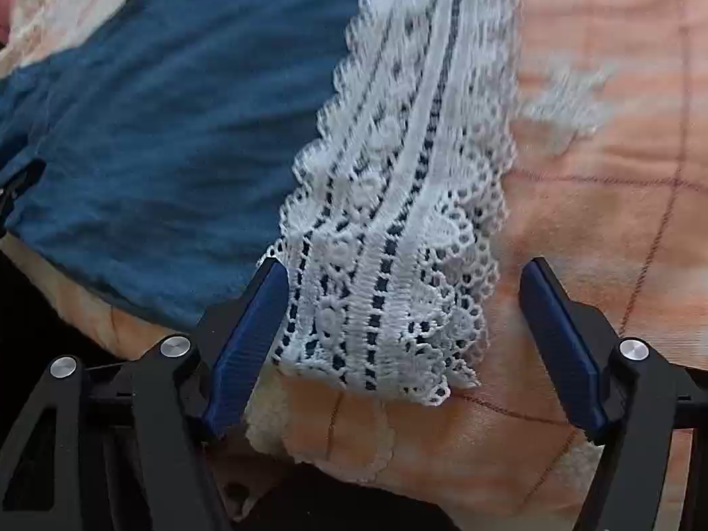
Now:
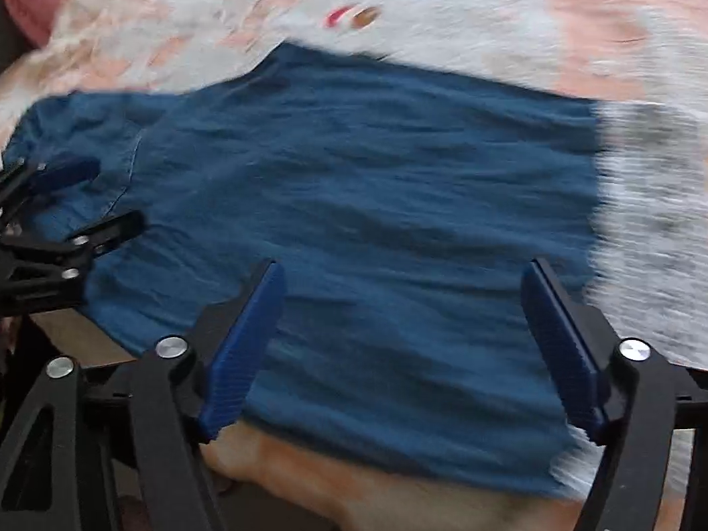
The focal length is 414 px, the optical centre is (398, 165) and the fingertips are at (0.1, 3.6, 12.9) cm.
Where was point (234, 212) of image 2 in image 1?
[94, 123]
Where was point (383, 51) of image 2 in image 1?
out of view
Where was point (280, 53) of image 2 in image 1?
out of view
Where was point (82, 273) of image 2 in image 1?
[0, 214]
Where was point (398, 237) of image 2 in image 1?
[183, 107]
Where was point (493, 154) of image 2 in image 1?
[271, 5]
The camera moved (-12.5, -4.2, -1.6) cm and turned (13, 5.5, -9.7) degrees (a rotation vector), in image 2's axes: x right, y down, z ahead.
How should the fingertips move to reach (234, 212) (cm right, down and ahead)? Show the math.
Match in image 1: (94, 123)
Lens distortion: too large to triangulate
Depth by eye ~ 22.2 cm
Right of the camera ~ -9.4 cm
Down from the camera ~ 2.7 cm
From the fingertips = (right, down, depth) - fingertips = (-9.4, 2.7, 22.2) - (0.1, 3.6, 12.9) = (-9.5, -0.9, 9.3) cm
Is that point where the fingertips would close? no
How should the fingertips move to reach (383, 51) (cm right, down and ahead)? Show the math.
Match in image 1: out of view, so can't triangulate
Depth by eye ~ 30.6 cm
Right of the camera ~ -1.2 cm
Down from the camera ~ -8.6 cm
From the fingertips = (right, down, depth) - fingertips = (-1.2, -8.6, 30.6) - (0.1, 3.6, 12.9) = (-1.3, -12.2, 17.7) cm
Is that point where the fingertips would close? no
